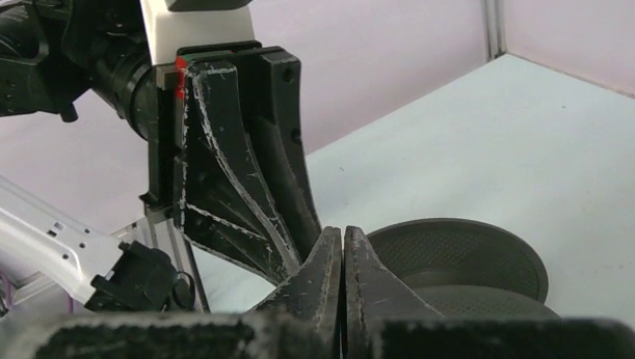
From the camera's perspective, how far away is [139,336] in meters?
0.035

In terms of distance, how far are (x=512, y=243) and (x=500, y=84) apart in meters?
0.556

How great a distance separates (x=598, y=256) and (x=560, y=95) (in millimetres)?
352

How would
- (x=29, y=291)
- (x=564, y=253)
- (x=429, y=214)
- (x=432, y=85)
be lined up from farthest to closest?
(x=432, y=85), (x=29, y=291), (x=429, y=214), (x=564, y=253)

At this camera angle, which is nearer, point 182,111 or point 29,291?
point 182,111

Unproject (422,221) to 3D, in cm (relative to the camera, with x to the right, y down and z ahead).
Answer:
(8.0, 3.2, 33.3)

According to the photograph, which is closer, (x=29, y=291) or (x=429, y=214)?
(x=429, y=214)

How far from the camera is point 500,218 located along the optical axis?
0.565 meters

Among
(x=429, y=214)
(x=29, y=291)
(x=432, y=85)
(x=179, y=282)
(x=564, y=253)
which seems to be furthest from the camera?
(x=432, y=85)

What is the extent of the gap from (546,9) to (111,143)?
2.564 feet

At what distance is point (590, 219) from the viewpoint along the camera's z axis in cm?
51.7

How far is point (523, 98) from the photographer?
757 millimetres

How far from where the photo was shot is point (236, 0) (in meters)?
0.216

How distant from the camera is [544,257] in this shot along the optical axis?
49.8 centimetres

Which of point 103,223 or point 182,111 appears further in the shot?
point 103,223

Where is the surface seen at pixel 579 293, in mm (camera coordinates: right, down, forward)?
(277, 120, 451)

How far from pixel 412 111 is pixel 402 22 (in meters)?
0.171

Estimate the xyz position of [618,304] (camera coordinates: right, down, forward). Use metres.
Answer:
(0.305, 0.127, 0.427)

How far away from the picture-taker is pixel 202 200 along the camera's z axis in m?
0.241

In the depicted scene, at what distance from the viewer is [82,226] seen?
0.482 meters

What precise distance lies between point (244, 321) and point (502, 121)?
763 mm

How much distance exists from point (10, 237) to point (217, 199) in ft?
1.063

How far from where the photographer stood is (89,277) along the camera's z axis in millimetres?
460
